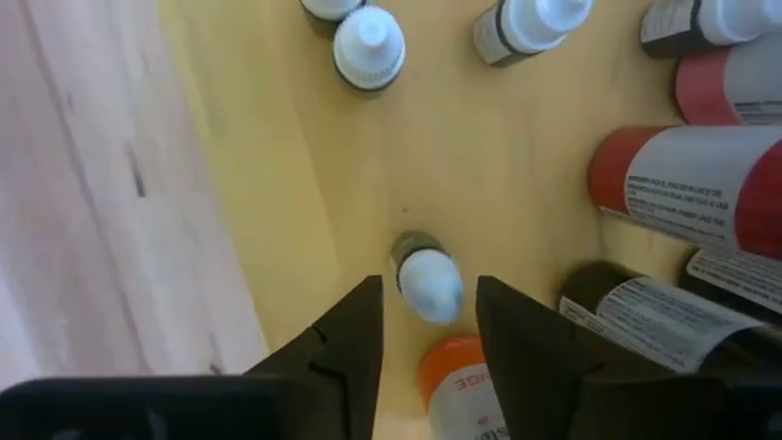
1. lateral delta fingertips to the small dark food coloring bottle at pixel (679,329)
6.8 centimeters to the right.
